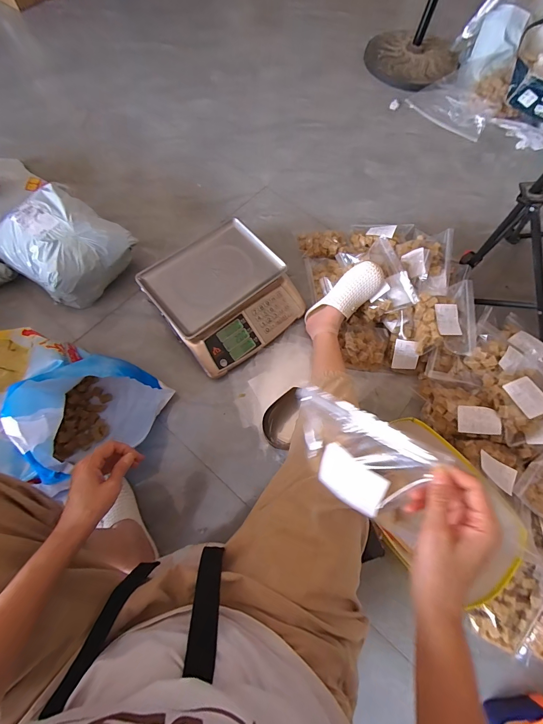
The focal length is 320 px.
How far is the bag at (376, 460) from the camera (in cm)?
39.3
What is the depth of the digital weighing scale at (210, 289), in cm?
86.4
